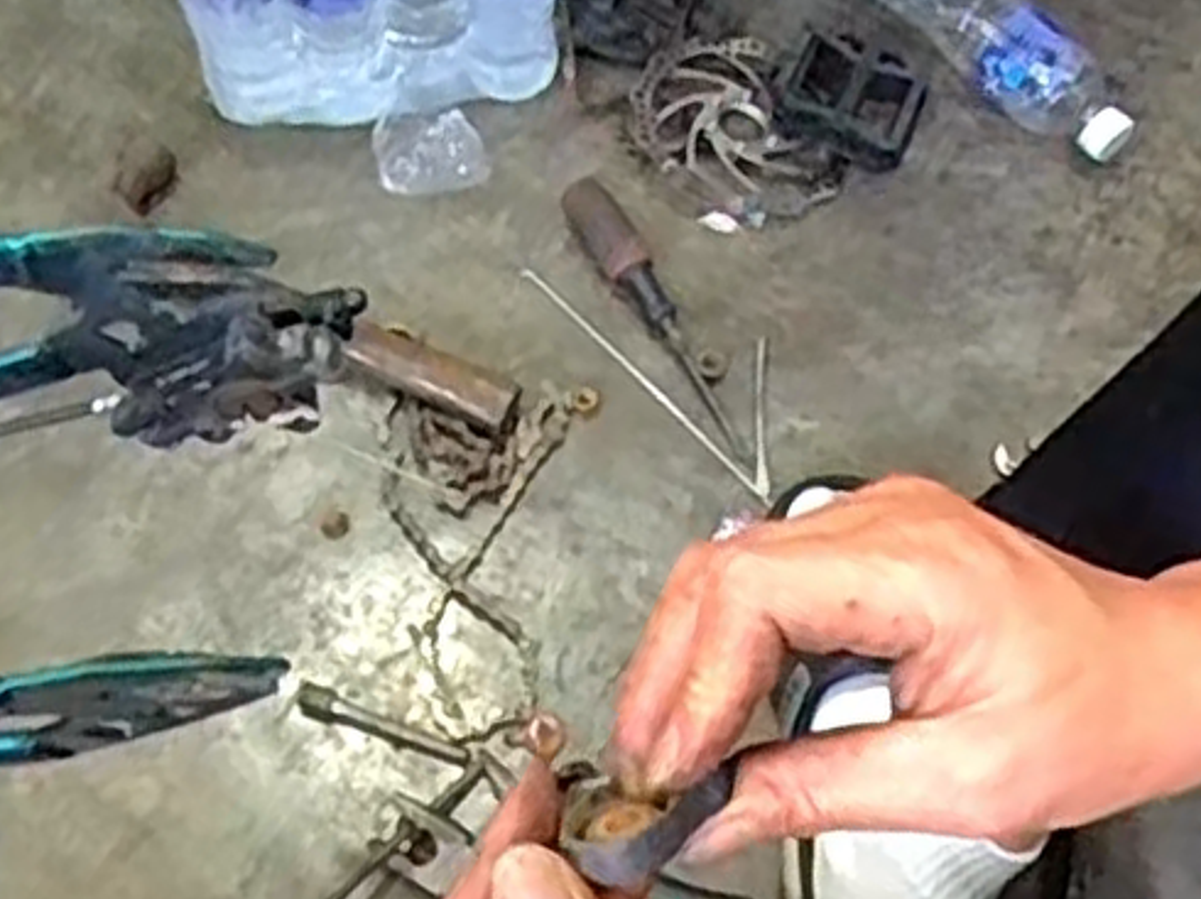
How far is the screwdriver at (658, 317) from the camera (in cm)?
88.3
